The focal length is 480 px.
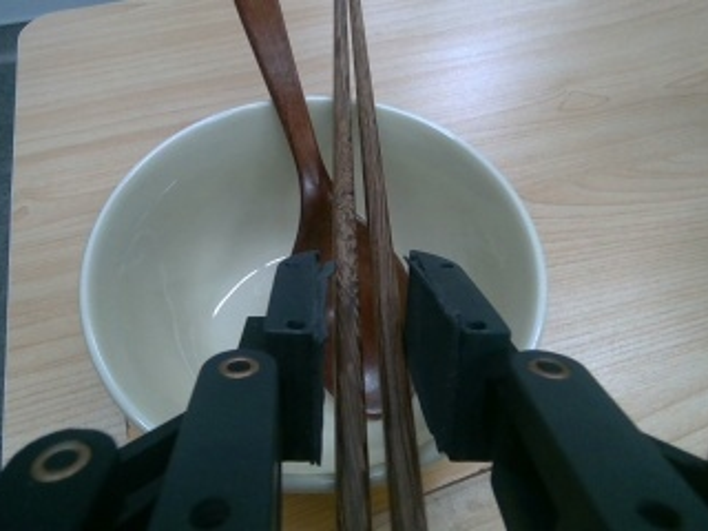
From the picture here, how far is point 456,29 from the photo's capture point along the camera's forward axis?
31.0cm

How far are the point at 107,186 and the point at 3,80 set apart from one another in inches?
51.37

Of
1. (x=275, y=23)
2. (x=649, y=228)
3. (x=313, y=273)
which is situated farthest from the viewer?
(x=649, y=228)

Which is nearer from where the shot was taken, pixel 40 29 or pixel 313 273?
pixel 313 273

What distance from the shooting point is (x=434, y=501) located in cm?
15.9

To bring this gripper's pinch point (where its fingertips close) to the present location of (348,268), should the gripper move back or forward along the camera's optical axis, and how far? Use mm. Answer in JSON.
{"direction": "back", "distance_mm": 19}

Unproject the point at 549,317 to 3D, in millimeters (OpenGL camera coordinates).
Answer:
(78, -21, -200)

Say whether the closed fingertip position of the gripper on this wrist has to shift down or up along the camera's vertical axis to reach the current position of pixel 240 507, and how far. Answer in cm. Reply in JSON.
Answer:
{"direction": "down", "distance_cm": 1.7}

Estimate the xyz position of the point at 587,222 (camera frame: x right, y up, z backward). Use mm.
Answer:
(106, 20, -229)

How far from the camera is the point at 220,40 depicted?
0.292 m

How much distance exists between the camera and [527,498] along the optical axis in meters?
0.068

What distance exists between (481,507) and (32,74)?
31.8cm

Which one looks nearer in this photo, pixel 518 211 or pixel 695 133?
pixel 518 211

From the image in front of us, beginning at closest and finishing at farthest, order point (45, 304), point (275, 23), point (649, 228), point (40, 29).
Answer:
point (275, 23), point (45, 304), point (649, 228), point (40, 29)

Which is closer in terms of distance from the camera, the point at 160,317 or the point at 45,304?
the point at 160,317

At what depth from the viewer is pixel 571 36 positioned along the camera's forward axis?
0.311 meters

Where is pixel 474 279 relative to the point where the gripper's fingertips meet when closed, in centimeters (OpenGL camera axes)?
(3.7, 0.3, -3.9)

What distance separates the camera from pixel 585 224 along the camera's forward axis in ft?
0.748

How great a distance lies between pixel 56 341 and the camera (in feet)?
0.585

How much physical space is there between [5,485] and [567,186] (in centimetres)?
24.5

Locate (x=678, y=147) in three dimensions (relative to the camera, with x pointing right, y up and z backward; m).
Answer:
(0.166, 0.061, -0.260)

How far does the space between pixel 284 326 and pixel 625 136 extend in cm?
25.4

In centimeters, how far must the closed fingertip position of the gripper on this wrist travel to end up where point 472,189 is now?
6.0

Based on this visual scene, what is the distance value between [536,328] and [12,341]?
0.615ft

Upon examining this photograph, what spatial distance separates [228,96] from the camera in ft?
0.865

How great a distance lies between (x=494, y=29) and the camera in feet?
1.023
